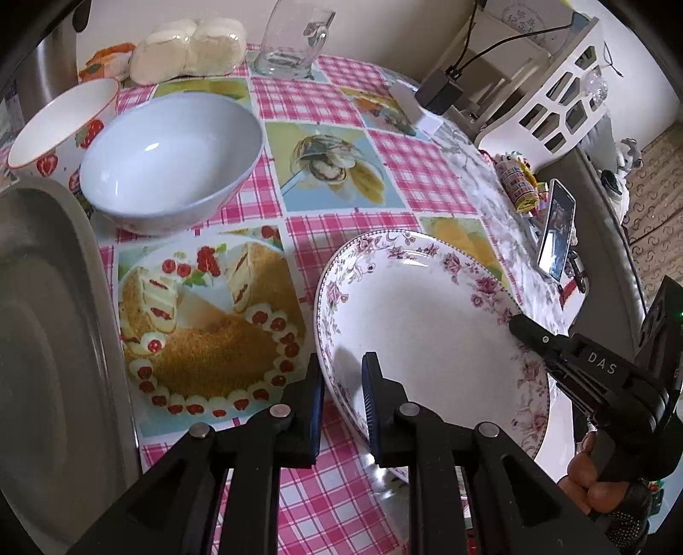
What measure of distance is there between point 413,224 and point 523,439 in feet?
0.645

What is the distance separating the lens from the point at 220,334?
0.134 metres

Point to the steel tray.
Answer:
(47, 325)

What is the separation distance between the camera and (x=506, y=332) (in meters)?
0.181

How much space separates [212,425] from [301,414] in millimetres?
73

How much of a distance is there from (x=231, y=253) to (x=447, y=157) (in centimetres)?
32.2

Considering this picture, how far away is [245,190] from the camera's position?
0.566 ft

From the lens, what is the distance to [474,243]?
25.8 cm

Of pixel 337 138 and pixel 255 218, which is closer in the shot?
pixel 255 218

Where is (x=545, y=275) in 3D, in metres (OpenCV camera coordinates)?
(0.316, -0.028, 0.313)

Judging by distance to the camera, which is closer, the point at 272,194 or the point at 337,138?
the point at 272,194

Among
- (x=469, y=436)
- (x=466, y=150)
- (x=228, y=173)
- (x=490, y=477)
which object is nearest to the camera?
(x=490, y=477)

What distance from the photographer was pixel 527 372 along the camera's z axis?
152 millimetres

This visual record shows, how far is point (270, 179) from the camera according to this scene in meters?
0.184

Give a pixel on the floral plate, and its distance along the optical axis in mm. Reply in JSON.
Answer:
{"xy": [427, 325], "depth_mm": 177}

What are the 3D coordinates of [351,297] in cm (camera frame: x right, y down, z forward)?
(0.7, 0.2, 15.2)

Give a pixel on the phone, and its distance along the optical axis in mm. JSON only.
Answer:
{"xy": [557, 235], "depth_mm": 299}

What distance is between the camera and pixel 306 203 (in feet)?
0.618

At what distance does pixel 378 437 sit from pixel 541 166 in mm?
845

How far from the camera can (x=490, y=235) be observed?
0.282 m
